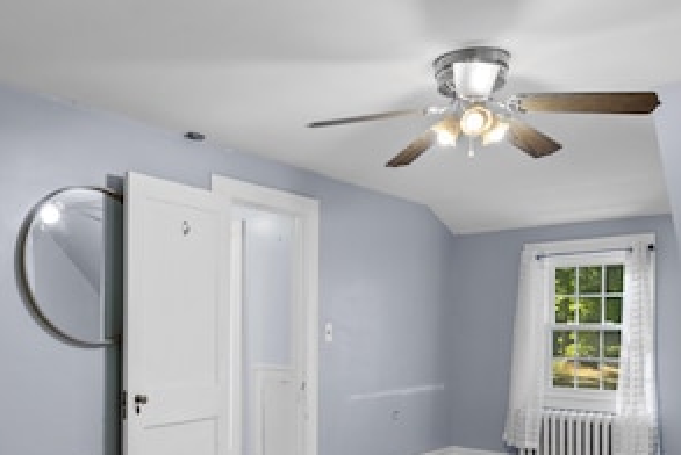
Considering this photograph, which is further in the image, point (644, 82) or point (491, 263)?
point (491, 263)

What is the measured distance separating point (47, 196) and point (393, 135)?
198cm

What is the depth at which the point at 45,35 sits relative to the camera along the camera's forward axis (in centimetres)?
269

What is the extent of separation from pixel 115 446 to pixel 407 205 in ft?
11.2

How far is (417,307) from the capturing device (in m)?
6.00

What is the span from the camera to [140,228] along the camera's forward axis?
349cm

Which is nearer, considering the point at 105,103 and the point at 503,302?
the point at 105,103

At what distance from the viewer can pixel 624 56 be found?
3077mm

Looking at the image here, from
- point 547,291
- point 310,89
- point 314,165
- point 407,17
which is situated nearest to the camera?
point 407,17

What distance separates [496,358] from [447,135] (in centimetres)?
374

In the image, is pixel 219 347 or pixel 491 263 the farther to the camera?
pixel 491 263

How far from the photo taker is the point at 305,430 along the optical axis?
4.62 meters

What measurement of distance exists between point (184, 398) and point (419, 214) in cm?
309

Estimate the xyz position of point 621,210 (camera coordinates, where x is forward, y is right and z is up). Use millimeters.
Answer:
(5696, 2207, 94)

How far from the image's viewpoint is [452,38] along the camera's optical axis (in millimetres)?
2821

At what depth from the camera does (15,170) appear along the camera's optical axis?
311 centimetres

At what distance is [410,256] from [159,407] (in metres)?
3.01

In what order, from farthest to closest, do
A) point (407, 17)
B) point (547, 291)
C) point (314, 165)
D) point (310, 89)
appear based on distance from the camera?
point (547, 291)
point (314, 165)
point (310, 89)
point (407, 17)

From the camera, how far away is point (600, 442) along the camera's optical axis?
5.55m

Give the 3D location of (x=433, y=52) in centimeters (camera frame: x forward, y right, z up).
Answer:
(295, 36, 69)

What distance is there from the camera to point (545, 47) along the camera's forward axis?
2.94 metres

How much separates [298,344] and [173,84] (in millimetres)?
2175

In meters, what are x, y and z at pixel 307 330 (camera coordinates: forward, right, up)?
(4.73, -0.25, -0.75)
